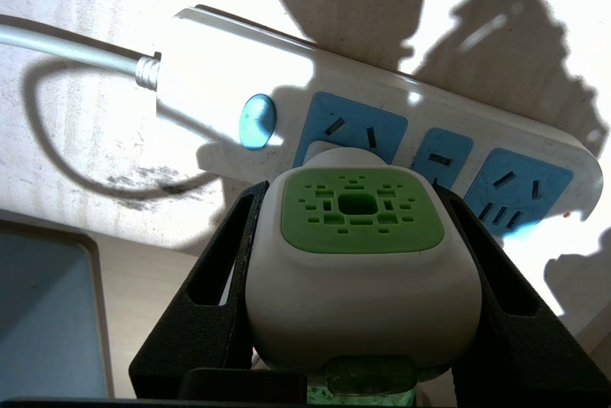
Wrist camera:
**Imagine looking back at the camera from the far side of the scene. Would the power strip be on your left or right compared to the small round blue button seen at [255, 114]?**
left

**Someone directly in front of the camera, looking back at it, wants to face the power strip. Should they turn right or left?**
left

